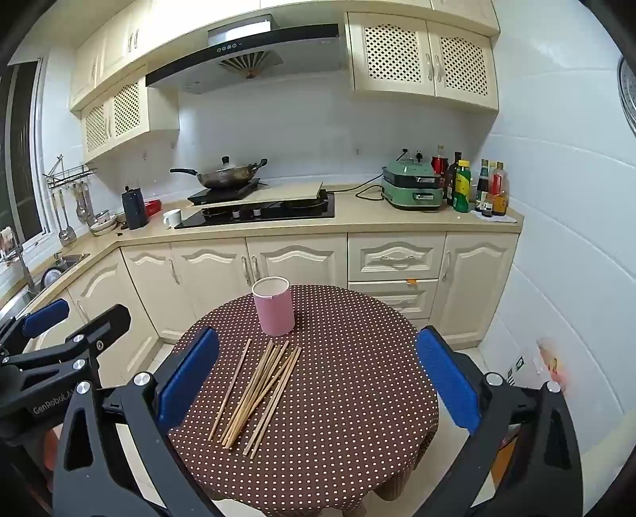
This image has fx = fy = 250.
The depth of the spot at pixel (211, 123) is 1211 mm.
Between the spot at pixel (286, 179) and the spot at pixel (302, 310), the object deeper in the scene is the spot at pixel (286, 179).
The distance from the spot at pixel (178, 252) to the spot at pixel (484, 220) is 1346 mm.
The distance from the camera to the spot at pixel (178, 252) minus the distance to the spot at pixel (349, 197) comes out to -219 mm.
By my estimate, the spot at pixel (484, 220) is 849 mm from the camera.
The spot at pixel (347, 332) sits 510 mm from the camera.
